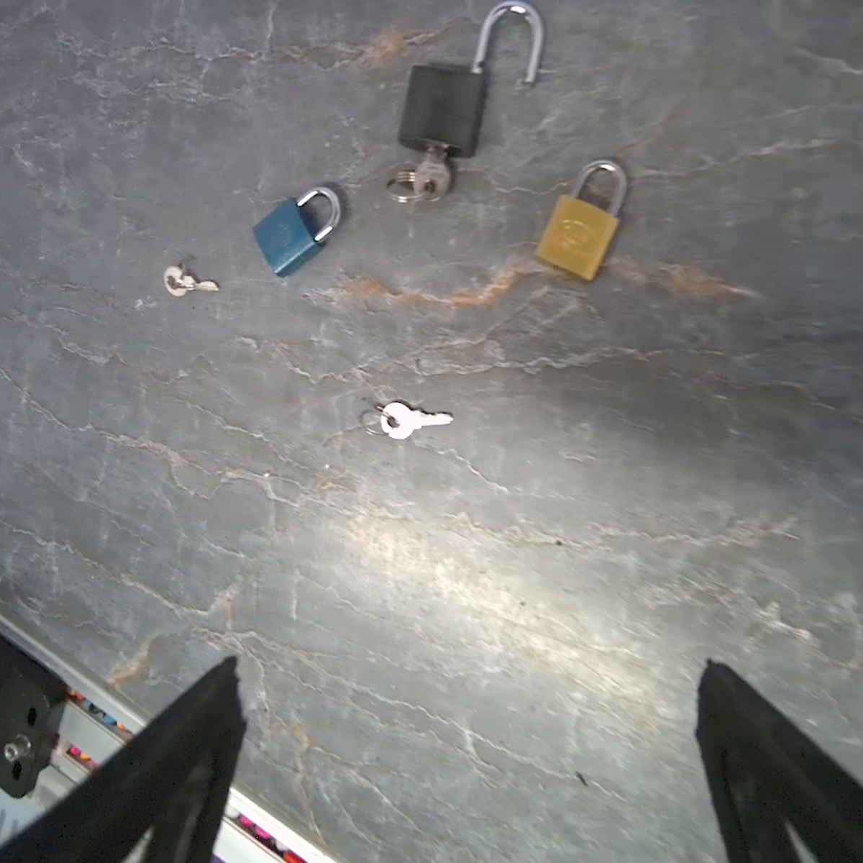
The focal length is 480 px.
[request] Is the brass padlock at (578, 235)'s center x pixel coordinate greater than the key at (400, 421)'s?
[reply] Yes
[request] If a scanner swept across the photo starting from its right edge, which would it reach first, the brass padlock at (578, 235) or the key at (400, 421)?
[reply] The brass padlock
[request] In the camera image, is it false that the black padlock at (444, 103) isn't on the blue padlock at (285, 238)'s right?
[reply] Yes
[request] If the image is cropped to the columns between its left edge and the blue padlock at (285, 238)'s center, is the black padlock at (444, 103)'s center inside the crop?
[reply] No
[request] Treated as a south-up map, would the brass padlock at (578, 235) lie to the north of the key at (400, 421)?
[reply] No
